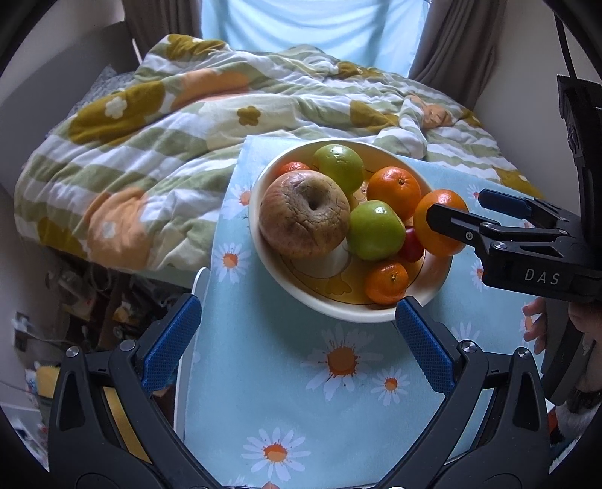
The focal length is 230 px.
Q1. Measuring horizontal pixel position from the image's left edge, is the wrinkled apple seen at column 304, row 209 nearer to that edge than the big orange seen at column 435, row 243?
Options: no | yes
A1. yes

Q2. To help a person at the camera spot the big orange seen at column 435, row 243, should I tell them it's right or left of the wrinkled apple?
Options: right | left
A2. right

